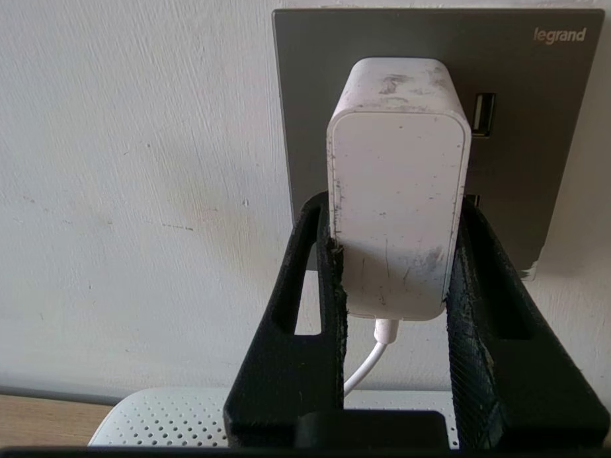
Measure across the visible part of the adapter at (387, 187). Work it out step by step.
True span: about 3.1 cm
Edge pixels: (328, 184), (463, 192)
Apparent span = sqrt((463 - 328)^2 + (192 - 184)^2) = 135 px
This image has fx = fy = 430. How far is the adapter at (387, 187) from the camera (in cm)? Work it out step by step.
Depth = focal length * true span / apparent span = 430 * 3.1 / 135 = 9.9 cm
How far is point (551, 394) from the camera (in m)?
0.069
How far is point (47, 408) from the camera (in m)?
0.244
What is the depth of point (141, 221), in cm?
18.4
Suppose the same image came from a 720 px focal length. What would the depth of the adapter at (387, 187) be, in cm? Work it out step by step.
Depth = focal length * true span / apparent span = 720 * 3.1 / 135 = 16.5 cm
